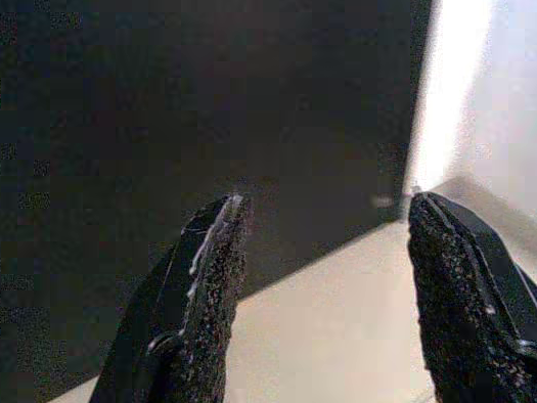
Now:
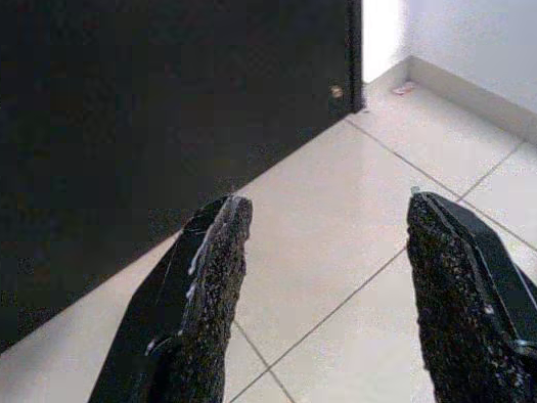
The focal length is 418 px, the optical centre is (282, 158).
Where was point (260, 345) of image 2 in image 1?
out of view
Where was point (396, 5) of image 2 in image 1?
[452, 124]
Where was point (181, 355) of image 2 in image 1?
on the gripper
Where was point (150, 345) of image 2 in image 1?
on the gripper
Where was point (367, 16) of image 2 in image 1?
[423, 132]
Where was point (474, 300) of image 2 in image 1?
on the gripper
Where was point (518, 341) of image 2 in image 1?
on the gripper
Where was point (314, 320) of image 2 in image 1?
out of view
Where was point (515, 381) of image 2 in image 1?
on the gripper
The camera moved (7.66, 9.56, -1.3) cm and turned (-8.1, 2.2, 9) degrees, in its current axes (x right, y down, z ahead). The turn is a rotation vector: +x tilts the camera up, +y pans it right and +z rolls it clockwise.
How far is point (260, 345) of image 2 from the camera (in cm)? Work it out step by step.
Same point in image 1: out of view, so can't triangulate
Depth ≈ 87.0 cm
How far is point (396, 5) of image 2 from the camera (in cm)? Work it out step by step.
Same point in image 1: (452, 124)
Lens distortion: small
Without the rotation = (452, 124) rotated by (8.1, -2.2, -9) degrees = (426, 39)
Shift in y = 39 − 5 = 34 px
Pixels from centre = 39 − 158 = -119 px
Depth = (focal length × move down − pixels from centre × move ahead) / shift = (418 × 9.56 − (-119) × (-1.3)) / 34 = (3996.08 − 154.7) / 34 = 3841.38 / 34 = 113.0 cm
